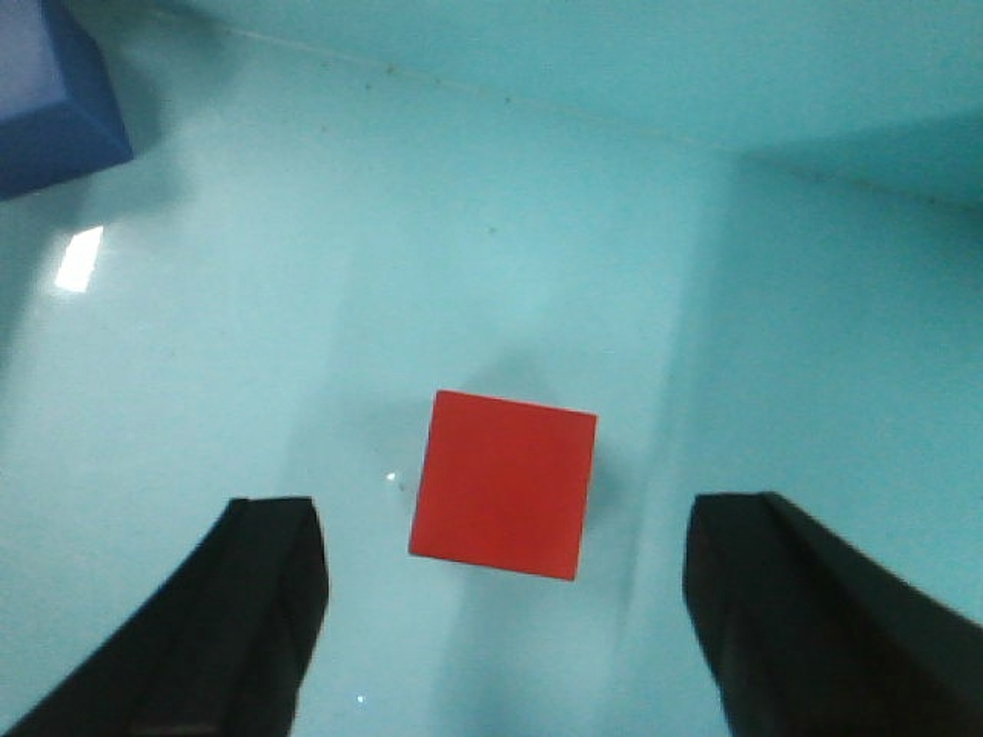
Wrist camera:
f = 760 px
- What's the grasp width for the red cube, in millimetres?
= 35
